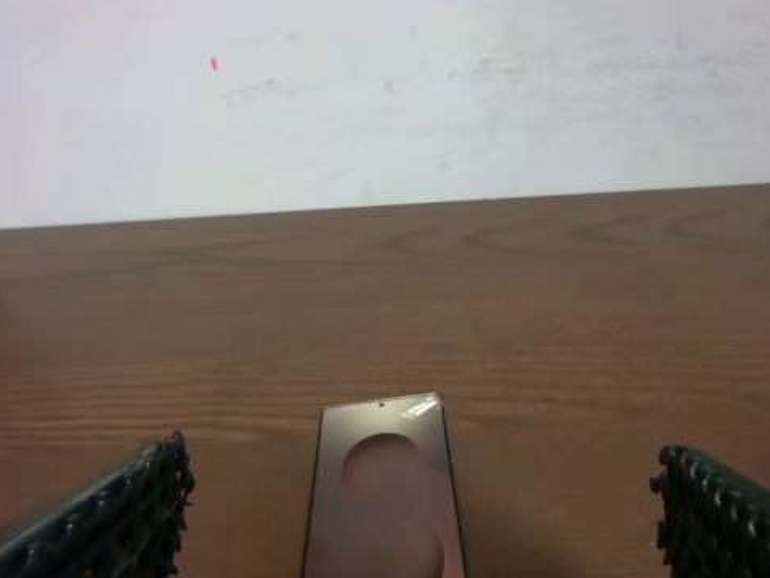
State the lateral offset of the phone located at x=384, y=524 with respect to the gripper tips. Roughly 2.5 centimeters to the left for the phone located at x=384, y=524.
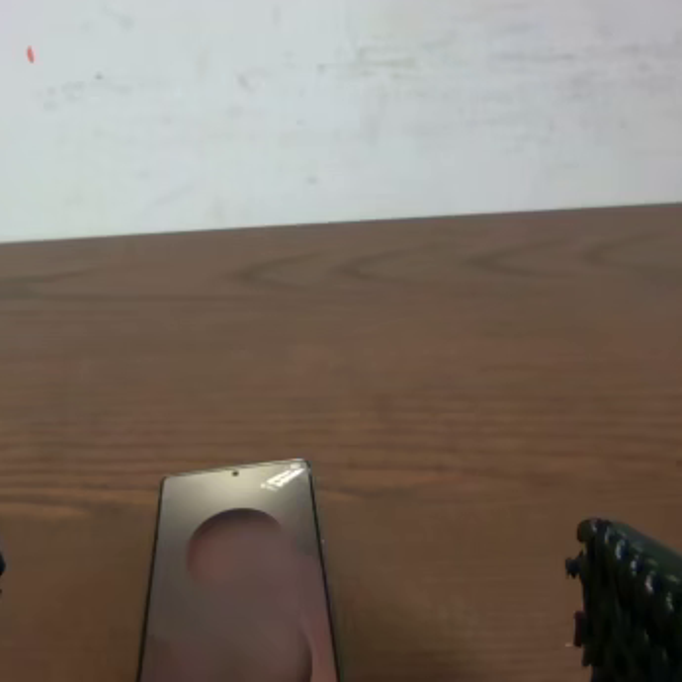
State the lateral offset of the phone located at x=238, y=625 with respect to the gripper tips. Roughly 2.5 centimeters to the left for the phone located at x=238, y=625.
